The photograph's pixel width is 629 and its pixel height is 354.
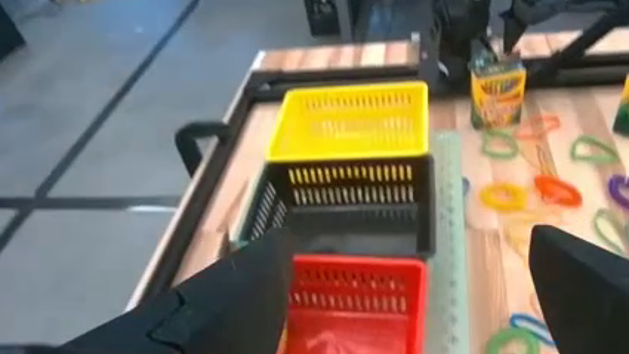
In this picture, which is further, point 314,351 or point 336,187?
point 336,187

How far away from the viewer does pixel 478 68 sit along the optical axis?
65.2cm

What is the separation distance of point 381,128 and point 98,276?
1577mm

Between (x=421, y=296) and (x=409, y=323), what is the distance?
0.04m

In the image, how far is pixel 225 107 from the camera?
244.9 cm

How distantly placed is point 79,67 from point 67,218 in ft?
4.60

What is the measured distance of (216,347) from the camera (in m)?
0.07

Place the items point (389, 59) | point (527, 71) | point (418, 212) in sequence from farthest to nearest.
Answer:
point (389, 59), point (527, 71), point (418, 212)

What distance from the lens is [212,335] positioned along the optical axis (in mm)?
68

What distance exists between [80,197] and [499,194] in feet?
6.46

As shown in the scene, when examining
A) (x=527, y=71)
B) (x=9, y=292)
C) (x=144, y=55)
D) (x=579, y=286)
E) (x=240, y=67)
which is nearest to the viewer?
(x=579, y=286)

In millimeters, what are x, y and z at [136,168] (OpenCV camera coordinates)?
(-779, -41, 2237)

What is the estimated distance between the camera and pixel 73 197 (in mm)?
2167

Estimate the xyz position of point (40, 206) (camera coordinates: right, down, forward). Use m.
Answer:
(-1.143, 0.123, 2.168)

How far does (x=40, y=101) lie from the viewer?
287.4cm

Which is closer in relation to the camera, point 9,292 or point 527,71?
point 527,71

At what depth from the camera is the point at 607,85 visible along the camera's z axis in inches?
28.65

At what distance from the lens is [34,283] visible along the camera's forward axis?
1.85m

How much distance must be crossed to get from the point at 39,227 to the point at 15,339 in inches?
20.61

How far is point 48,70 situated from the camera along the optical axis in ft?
10.34

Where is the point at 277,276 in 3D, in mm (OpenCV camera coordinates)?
(-7, 19, 95)

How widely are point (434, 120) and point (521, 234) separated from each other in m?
0.26

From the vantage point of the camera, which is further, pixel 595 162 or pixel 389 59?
pixel 389 59
